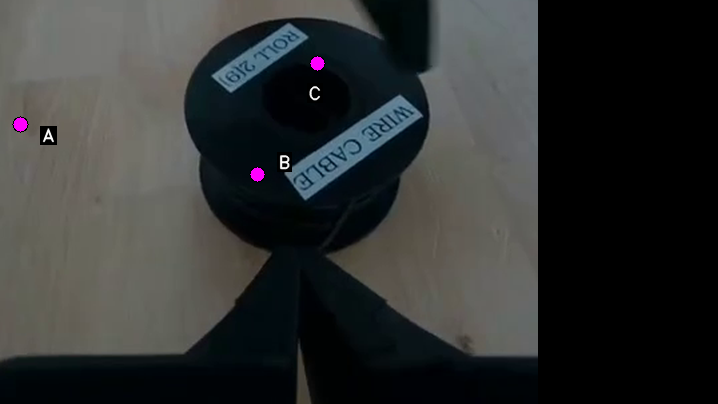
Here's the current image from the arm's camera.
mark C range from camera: 12.6 centimetres.
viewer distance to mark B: 10.8 centimetres.
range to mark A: 15.8 centimetres.
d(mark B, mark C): 4.2 centimetres.
